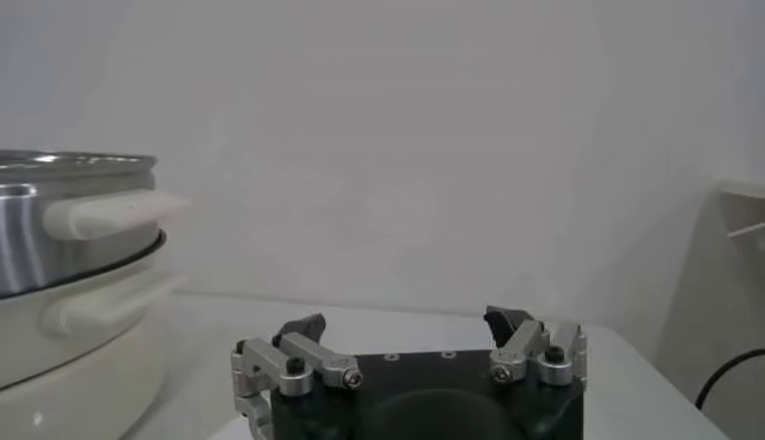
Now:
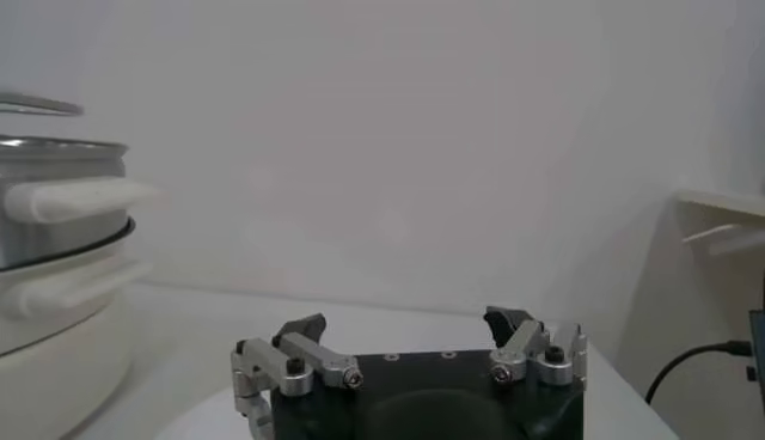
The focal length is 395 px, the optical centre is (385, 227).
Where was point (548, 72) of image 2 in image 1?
[577, 65]
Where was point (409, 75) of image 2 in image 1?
[433, 75]
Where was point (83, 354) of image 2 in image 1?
[120, 369]
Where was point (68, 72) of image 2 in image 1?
[95, 87]
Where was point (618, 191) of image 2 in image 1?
[655, 186]
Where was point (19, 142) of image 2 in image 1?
[53, 158]
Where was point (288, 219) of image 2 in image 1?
[314, 225]
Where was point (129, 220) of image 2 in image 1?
[160, 233]
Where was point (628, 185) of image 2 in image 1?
[665, 180]
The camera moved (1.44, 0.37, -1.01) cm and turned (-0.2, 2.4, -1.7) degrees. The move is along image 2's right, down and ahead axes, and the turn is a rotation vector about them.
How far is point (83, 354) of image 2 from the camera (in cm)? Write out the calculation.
In image 1: (120, 369)
Lens distortion: small
With the camera's turn undone = (120, 369) rotated by (0.2, -2.4, 1.7) degrees = (91, 363)
Parallax in y = 363 - 354 = 9 px, too small to triangulate
Estimated depth ≈ 29.9 cm
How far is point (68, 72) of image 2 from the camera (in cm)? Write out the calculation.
In image 1: (95, 87)
Lens distortion: small
With the camera's turn undone = (95, 87) rotated by (0.2, -2.4, 1.7) degrees = (73, 72)
Parallax in x = 73 - 68 = 5 px, too small to triangulate
Estimated depth ≈ 55.5 cm
